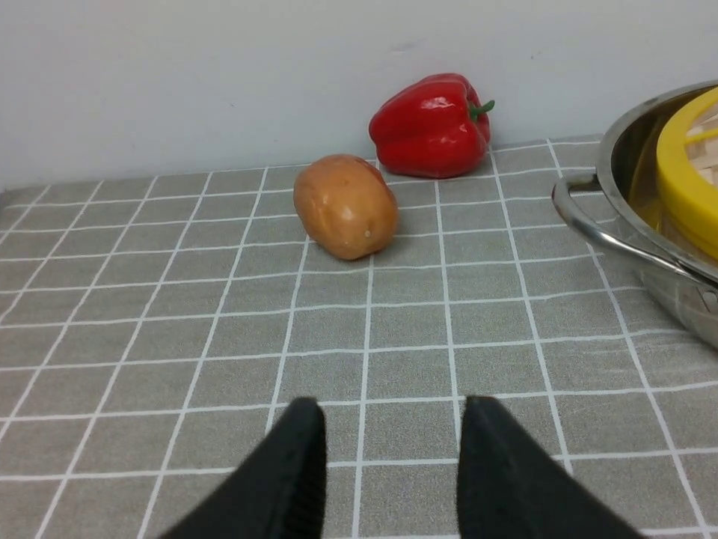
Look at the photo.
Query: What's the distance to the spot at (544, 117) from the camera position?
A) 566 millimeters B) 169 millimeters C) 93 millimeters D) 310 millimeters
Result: A) 566 millimeters
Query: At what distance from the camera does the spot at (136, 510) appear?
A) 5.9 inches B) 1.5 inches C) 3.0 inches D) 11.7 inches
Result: D) 11.7 inches
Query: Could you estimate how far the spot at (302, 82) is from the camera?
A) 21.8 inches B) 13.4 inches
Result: A) 21.8 inches
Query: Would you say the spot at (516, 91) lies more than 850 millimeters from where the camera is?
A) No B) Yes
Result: A) No
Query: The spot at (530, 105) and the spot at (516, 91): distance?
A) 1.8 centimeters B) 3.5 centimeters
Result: A) 1.8 centimeters
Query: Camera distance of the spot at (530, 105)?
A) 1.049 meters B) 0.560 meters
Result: B) 0.560 meters
